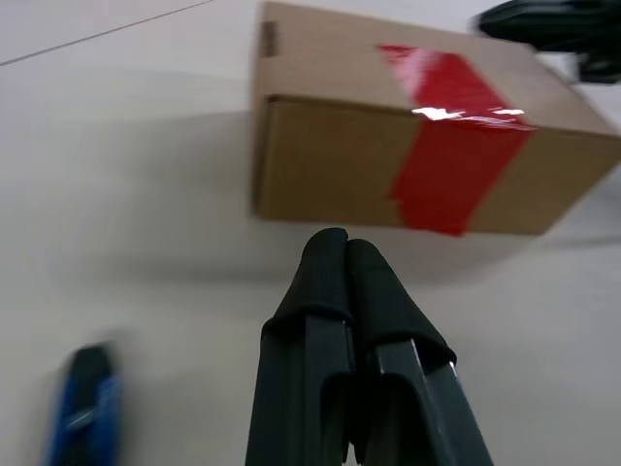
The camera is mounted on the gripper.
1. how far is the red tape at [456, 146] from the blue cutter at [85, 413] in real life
14.8 cm.
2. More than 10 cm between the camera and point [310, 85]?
Yep.
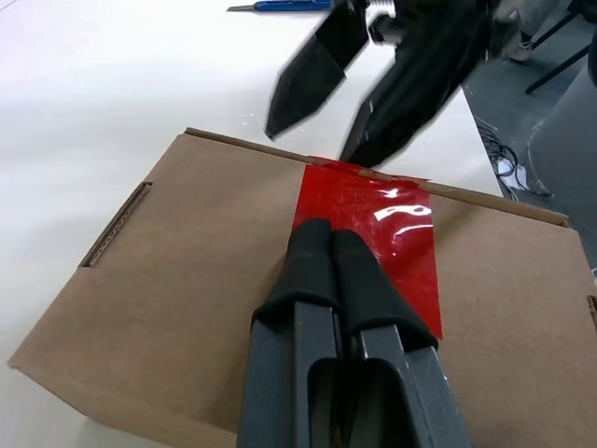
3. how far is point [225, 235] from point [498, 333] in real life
8.4 cm.
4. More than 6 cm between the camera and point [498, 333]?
Yep.
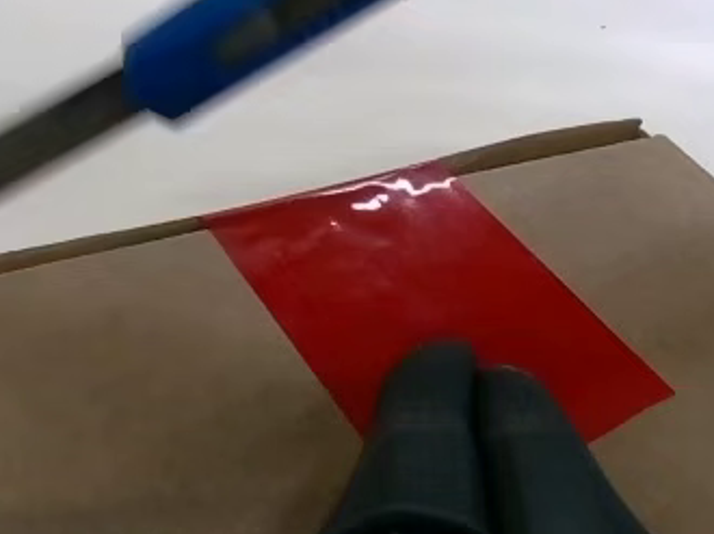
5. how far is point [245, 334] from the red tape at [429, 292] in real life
3.0 cm.
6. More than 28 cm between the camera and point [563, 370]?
Nope.
